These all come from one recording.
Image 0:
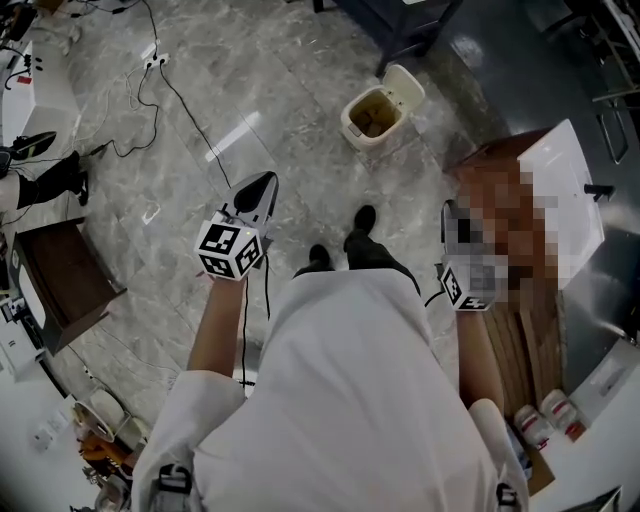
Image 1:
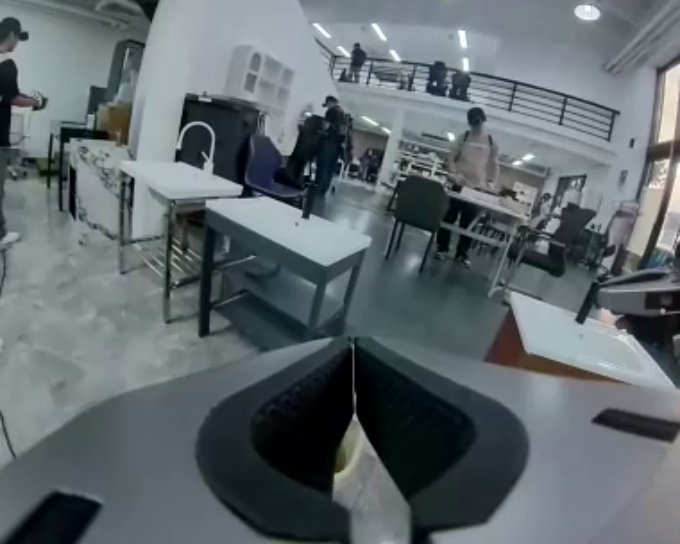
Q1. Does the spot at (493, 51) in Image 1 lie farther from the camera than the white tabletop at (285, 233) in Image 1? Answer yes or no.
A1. Yes

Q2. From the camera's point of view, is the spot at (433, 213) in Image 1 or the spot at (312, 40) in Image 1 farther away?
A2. spot at (312, 40) in Image 1

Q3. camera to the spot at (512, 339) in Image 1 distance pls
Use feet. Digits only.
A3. 2.8

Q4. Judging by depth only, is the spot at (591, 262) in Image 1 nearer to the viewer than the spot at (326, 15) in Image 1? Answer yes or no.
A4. Yes

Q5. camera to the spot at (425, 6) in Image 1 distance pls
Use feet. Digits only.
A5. 13.0

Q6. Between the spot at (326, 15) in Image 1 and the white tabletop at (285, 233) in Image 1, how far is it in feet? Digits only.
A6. 24.4

